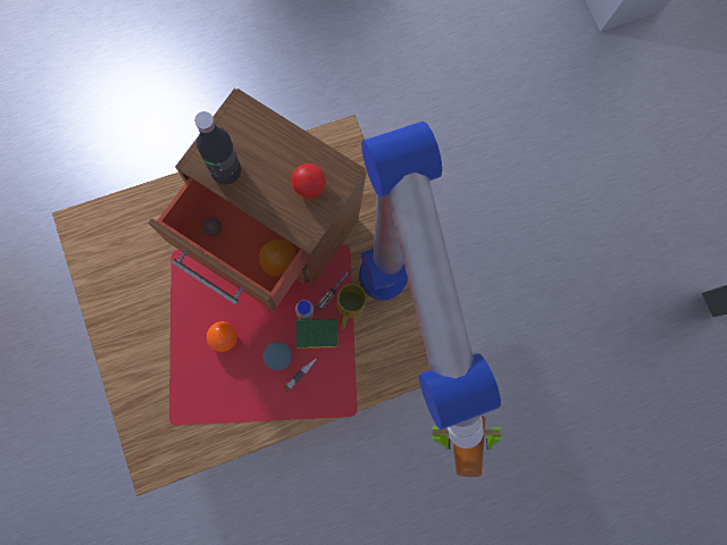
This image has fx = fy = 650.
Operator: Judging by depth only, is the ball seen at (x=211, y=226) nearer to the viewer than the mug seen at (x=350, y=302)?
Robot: yes
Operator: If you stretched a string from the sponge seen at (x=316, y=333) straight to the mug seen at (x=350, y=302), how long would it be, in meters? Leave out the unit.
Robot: 0.12
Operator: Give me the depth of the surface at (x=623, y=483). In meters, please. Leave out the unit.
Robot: 2.21
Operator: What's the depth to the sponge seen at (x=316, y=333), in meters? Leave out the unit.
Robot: 1.54
